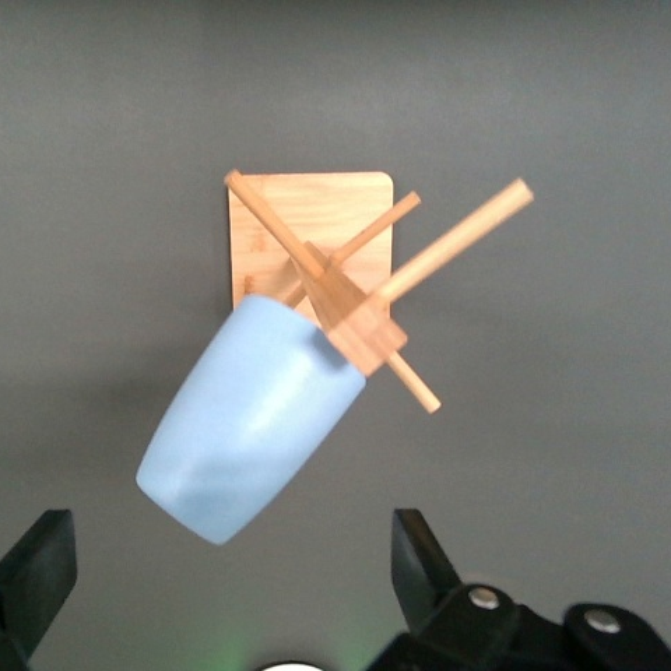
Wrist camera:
The maximum extent of the pale-blue cup is roughly 4.1in.
The pale-blue cup has a depth from the camera of 9.5in.
A gripper closing on the pale-blue cup needs an opening of about 2.7in.
